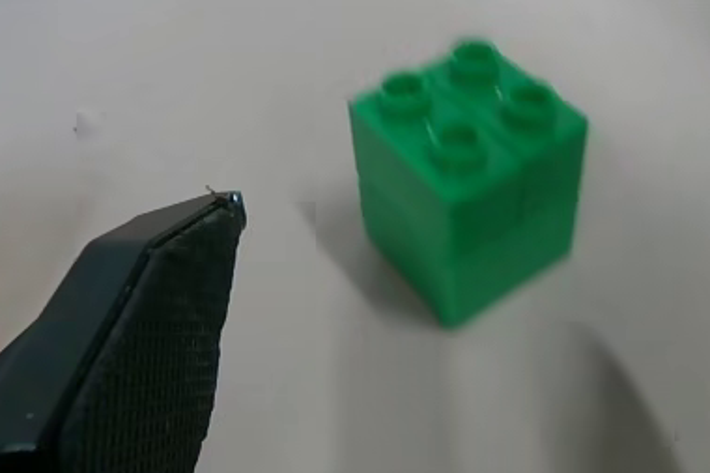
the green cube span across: 5 centimeters.
